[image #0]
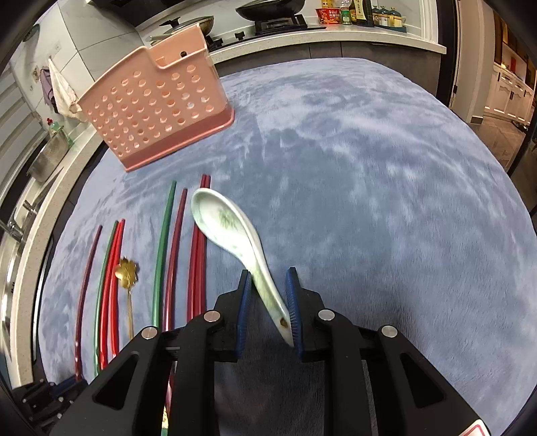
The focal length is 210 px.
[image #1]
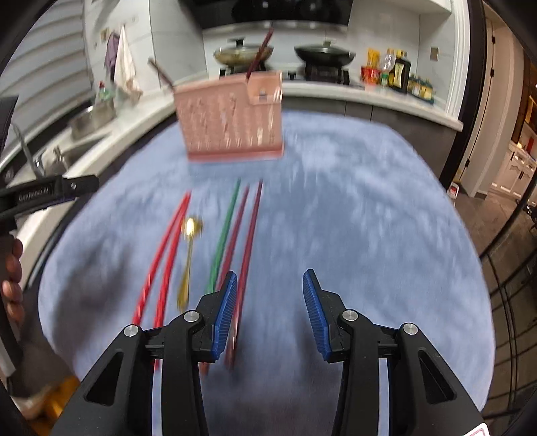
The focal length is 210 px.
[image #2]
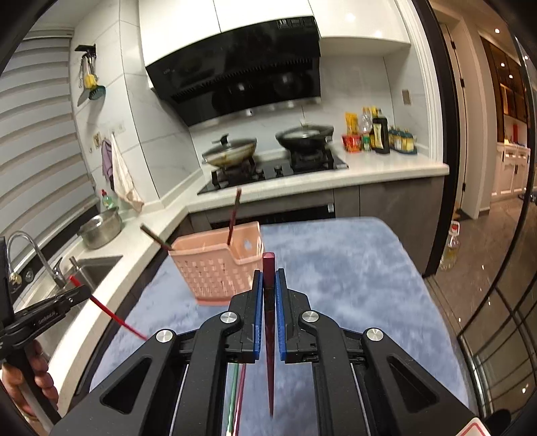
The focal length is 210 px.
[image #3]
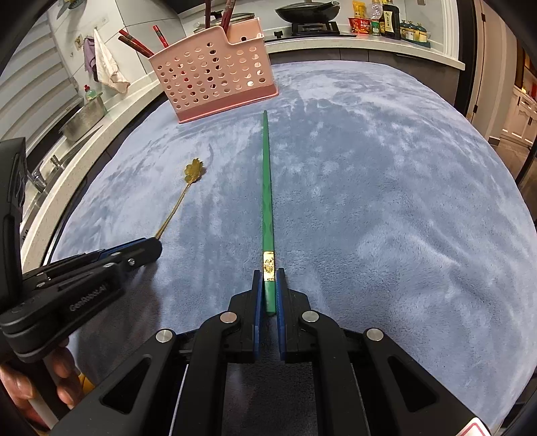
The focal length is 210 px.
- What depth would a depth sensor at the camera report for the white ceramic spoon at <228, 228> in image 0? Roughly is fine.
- ~14 centimeters
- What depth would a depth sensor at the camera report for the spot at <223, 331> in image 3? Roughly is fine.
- ~7 centimeters
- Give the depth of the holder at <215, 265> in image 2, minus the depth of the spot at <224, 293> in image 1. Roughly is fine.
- 28 centimeters
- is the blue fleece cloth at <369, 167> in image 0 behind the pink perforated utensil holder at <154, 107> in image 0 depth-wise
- no
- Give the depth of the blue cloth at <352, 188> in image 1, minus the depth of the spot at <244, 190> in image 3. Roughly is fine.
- 10 centimeters
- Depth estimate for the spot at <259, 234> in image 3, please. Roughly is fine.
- ~15 centimeters
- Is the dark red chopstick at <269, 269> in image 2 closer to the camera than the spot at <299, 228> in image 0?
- yes
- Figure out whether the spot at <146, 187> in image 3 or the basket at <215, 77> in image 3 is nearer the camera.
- the spot at <146, 187> in image 3
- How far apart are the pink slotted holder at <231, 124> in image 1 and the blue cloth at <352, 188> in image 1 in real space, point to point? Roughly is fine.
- ~22 centimeters
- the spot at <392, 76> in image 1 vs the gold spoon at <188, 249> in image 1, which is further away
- the spot at <392, 76> in image 1
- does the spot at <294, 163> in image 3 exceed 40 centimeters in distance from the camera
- no
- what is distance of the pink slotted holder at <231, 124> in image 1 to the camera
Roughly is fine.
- ~31 centimeters
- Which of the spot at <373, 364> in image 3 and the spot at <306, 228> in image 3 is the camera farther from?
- the spot at <306, 228> in image 3
